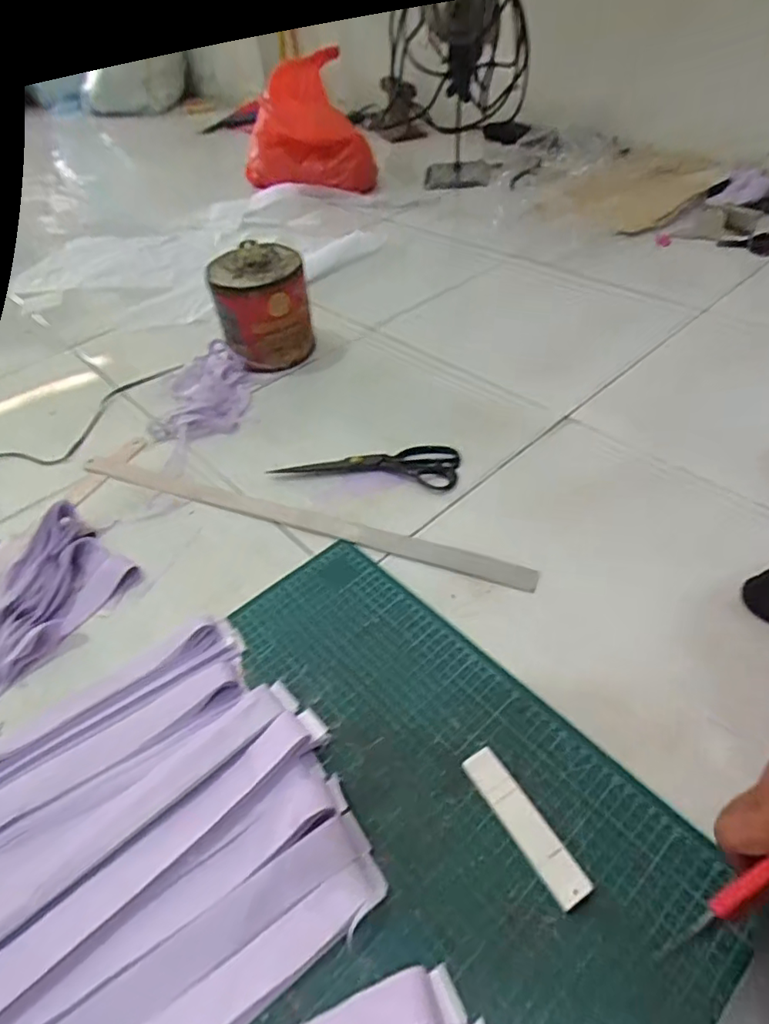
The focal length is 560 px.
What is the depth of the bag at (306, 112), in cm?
143.7
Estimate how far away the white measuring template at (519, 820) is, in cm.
42.9
